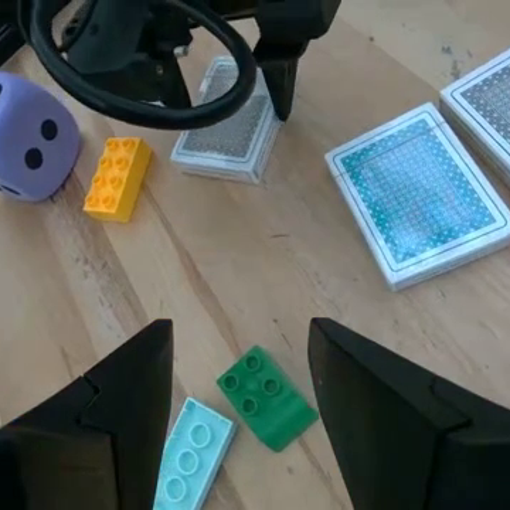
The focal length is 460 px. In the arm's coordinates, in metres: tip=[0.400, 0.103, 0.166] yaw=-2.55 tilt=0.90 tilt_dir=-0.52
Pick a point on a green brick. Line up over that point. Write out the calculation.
Green brick: pixel (265, 397)
Spot straight below the gripper: (366, 402)
Gap right in the image: about -0.047 m
Gap up in the image: about 0.004 m
Image right, in the arm's axes = (cos(yaw), sin(yaw)) = (cos(-2.55), sin(-2.55)) = (-0.830, -0.558)
Image up, in the arm's axes = (-sin(yaw), cos(yaw)) = (0.558, -0.830)
Move = gap right * image right + gap up * image up = -0.047 * (-0.830, -0.558) + 0.004 * (0.558, -0.830) = (0.041, 0.023) m
New position = tip + move = (0.400, 0.103) + (0.041, 0.023) = (0.441, 0.126) m
Distance to move = sqrt(0.041^2 + 0.023^2) = 0.047 m
Lined up to begin with (within 0.02 m)? 0.047 >= 0.02, so no
